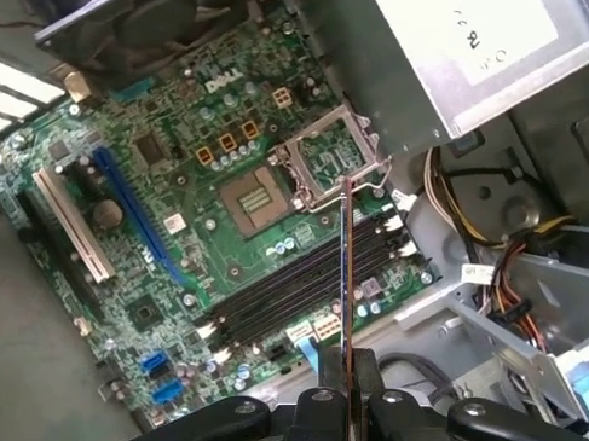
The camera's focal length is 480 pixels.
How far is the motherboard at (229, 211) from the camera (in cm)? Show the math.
Real span ≈ 24.9 cm
Endpoints: (63, 302), (371, 134)
Apparent span = sqrt((371 - 63)^2 + (302 - 134)^2) = 351 px
Depth = focal length * real span / apparent span = 480 * 24.9 / 351 = 34.1 cm
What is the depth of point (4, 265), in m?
0.31
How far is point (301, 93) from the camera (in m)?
0.34
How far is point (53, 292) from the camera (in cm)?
34.3
